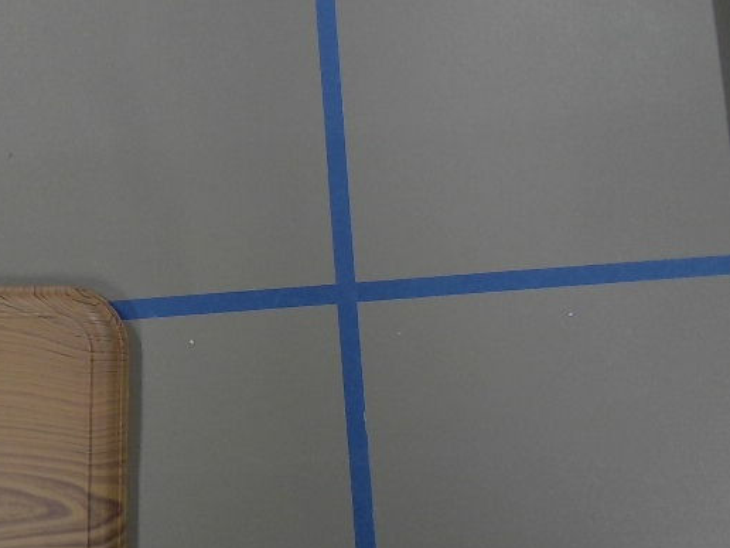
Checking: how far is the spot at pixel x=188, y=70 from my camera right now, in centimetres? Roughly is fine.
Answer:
33 cm.
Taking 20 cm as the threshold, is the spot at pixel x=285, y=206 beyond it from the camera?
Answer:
yes
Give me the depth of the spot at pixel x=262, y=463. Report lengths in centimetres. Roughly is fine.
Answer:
Roughly 32 cm.
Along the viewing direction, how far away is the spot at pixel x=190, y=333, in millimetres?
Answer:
324 mm.
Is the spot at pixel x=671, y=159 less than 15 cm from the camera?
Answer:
no
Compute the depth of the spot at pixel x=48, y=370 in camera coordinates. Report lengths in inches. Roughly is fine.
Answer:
Maybe 12 in.
